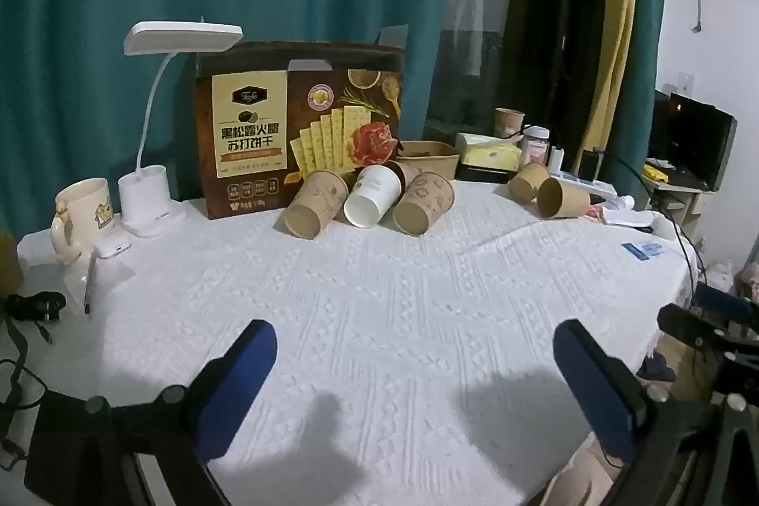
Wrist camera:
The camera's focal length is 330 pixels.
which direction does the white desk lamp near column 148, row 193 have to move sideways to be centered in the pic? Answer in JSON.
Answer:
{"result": "right"}
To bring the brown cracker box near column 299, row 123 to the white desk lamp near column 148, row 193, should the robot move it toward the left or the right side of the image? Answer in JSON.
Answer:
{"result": "left"}
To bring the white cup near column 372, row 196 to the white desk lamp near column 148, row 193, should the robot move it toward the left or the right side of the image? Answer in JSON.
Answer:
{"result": "left"}
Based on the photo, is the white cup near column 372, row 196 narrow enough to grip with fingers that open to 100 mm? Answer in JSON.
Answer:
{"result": true}
